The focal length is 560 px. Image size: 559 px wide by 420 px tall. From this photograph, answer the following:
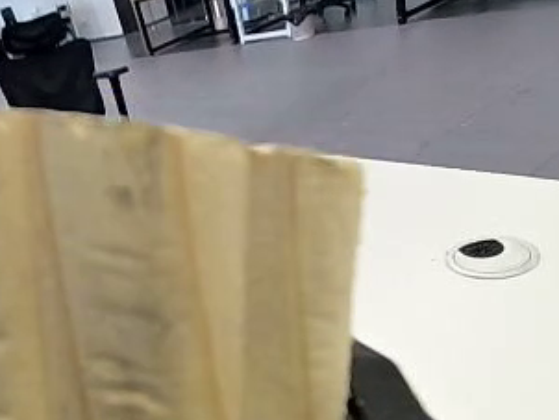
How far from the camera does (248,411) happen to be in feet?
0.20

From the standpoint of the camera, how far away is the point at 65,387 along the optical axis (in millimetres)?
56

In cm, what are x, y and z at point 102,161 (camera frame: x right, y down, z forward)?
(-1.8, -0.5, 5.5)

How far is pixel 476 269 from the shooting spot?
44.2 cm

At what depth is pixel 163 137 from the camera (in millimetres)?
56

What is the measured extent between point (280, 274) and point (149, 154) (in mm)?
19

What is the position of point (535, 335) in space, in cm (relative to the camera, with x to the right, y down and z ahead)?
(15.2, 7.8, 37.0)

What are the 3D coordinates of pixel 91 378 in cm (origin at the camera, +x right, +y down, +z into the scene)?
(-2.0, 1.8, 5.6)

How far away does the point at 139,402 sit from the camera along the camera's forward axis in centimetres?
5.7

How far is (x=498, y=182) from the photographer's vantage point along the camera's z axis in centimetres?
54.8

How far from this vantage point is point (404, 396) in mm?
71

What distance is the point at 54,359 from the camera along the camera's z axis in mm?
56

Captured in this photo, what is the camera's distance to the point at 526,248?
452mm
